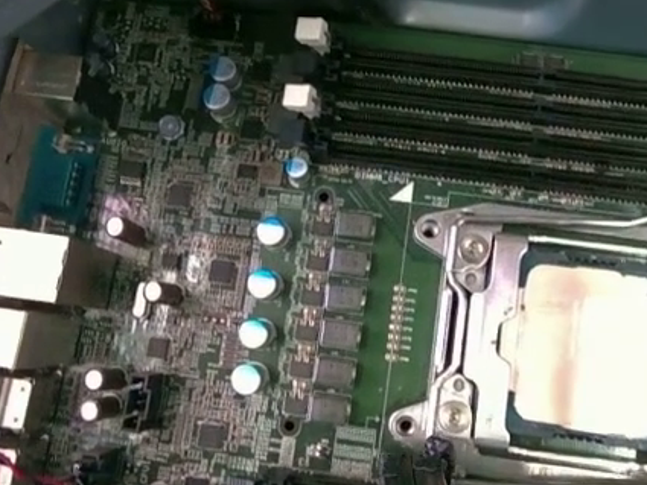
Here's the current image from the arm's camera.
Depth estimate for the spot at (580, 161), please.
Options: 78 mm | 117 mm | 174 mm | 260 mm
174 mm

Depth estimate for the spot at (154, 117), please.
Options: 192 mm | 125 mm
192 mm

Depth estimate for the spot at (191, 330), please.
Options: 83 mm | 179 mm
179 mm

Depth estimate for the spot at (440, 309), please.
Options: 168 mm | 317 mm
168 mm

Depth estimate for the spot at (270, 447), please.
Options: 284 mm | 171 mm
171 mm

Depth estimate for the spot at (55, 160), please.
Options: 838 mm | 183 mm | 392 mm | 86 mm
183 mm

